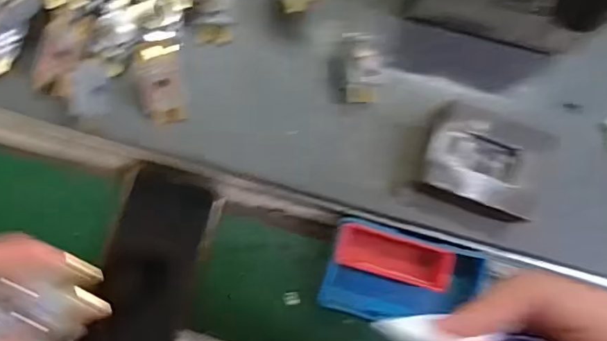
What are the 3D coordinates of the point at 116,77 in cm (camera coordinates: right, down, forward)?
(-14.3, -7.1, 36.1)

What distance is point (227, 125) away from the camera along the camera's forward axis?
0.408 meters

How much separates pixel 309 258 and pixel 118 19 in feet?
0.781

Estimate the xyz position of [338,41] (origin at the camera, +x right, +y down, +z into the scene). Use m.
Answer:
(0.023, -0.098, 0.399)

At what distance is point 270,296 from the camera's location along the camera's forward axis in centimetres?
40.9

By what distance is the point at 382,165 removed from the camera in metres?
0.397

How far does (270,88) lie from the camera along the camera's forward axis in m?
0.411

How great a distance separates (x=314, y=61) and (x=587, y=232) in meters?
0.256

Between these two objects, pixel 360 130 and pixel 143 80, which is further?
pixel 360 130

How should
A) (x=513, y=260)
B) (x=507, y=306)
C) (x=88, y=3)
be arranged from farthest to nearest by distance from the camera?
(x=513, y=260), (x=88, y=3), (x=507, y=306)

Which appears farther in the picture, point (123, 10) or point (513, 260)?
point (513, 260)

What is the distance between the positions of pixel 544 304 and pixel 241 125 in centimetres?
26.0

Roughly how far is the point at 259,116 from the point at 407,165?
0.405 feet

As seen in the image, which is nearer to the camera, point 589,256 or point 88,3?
point 88,3

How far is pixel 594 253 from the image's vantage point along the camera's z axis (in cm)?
43.2

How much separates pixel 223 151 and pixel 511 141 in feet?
0.704

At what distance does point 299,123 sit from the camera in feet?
1.363

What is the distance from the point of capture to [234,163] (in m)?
0.411

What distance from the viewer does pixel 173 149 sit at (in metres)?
0.395

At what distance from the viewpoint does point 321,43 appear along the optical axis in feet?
1.318

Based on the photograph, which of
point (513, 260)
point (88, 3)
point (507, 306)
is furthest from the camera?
point (513, 260)

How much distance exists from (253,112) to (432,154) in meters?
0.142

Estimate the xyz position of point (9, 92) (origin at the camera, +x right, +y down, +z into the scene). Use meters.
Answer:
(-0.231, -0.062, 0.359)
